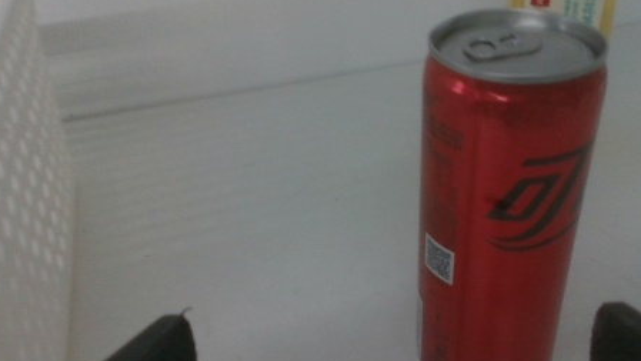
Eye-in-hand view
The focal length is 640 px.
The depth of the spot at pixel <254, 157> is 17.5 inches.
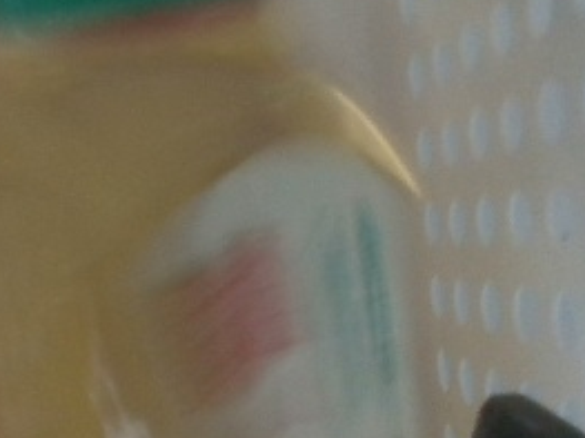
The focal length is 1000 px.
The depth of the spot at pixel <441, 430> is 9.7 inches.
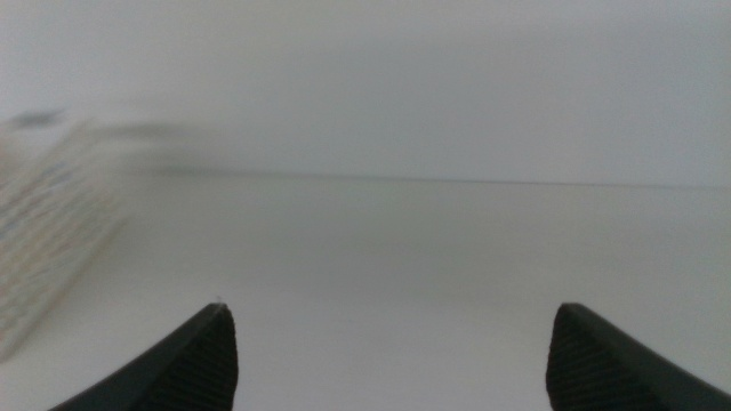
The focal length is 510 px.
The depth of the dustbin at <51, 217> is 22.3 inches.
